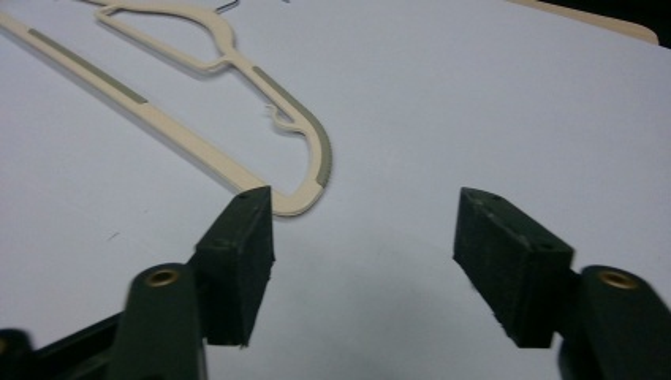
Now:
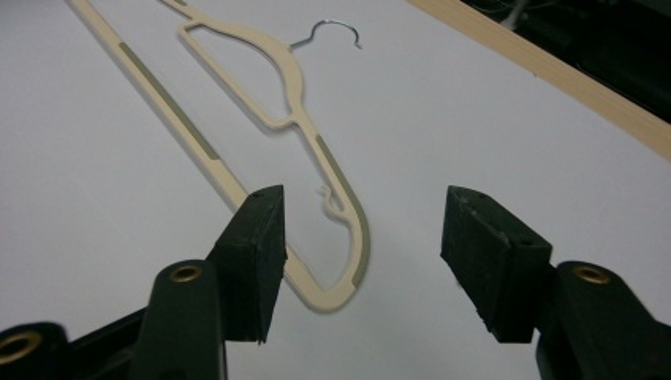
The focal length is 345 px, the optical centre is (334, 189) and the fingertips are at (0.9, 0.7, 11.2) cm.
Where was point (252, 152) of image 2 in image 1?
[186, 94]
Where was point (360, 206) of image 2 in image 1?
[310, 114]
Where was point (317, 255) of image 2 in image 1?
[273, 169]
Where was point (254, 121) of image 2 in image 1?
[186, 72]
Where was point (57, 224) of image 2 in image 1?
out of view
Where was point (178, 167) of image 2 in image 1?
[101, 118]
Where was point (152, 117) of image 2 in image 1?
[70, 84]
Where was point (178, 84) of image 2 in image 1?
[98, 56]
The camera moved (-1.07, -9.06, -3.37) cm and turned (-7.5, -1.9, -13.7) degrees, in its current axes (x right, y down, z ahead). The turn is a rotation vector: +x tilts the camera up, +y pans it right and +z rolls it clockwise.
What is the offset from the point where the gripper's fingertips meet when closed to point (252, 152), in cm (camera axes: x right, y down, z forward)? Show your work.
In image 1: (186, 94)
Lens distortion: small
With the camera's turn undone = (186, 94) rotated by (7.5, 1.9, 13.7) degrees = (225, 12)
Shift in y = 12 - 152 = -140 px
Pixels from centre = 12 - 189 = -177 px
Depth = (focal length * move down - pixels from centre * move ahead) / shift = (345 * (-9.06) - (-177) * (-3.37)) / (-140) = (-3125.7 - 596.49) / (-140) = -3722.19 / (-140) = 26.6 cm
Right of the camera = (x - centre x) * depth / focal length = (252 - 334) * 26.6 / 345 = -6.3 cm
Down from the camera = (y - centre y) * depth / focal length = (152 - 189) * 26.6 / 345 = -2.9 cm
Offset = (right, down, depth) - fingertips = (-6.3, -2.9, 26.6) - (0.9, 0.7, 11.2) = (-7.2, -3.6, 15.4) cm
Would closing now pinch that exact spot? no
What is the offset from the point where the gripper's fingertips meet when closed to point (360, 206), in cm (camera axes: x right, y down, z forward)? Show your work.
In image 1: (310, 114)
Lens distortion: small
With the camera's turn undone = (310, 114) rotated by (7.5, 1.9, 13.7) degrees = (345, 63)
Shift in y = 63 - 206 = -143 px
Pixels from centre = 63 - 189 = -126 px
Depth = (focal length * move down - pixels from centre * move ahead) / shift = (345 * (-9.06) - (-126) * (-3.37)) / (-143) = (-3125.7 - 424.62) / (-143) = -3550.32 / (-143) = 24.8 cm
Right of the camera = (x - centre x) * depth / focal length = (360 - 334) * 24.8 / 345 = 1.9 cm
Down from the camera = (y - centre y) * depth / focal length = (206 - 189) * 24.8 / 345 = 1.2 cm
Offset = (right, down, depth) - fingertips = (1.9, 1.2, 24.8) - (0.9, 0.7, 11.2) = (1.0, 0.5, 13.6) cm
Would closing now pinch that exact spot? no
